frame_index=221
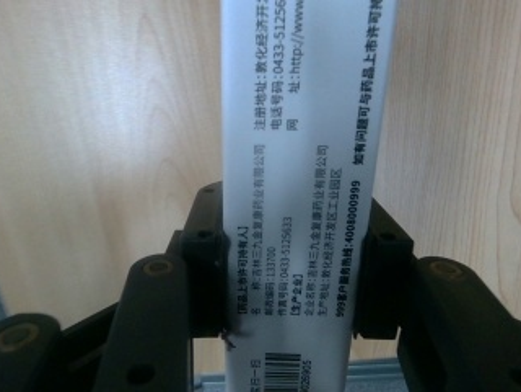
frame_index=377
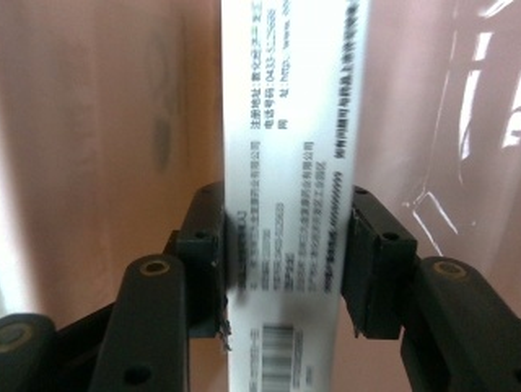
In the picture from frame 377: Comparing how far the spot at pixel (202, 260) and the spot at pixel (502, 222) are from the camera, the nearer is the spot at pixel (202, 260).
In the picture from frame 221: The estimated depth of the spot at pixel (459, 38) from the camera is 7.6 in.
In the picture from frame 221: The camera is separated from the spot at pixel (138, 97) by 7.5 in.
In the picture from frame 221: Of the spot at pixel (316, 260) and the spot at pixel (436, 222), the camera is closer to the spot at pixel (316, 260).
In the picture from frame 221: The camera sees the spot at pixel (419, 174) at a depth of 8.7 in.
